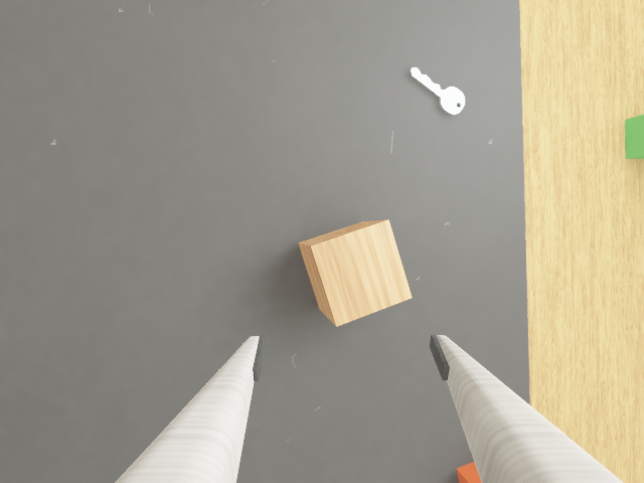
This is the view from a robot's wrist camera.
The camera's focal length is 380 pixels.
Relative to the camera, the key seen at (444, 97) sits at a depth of 30 cm.
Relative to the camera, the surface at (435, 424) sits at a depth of 31 cm.
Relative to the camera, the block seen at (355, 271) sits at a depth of 24 cm.
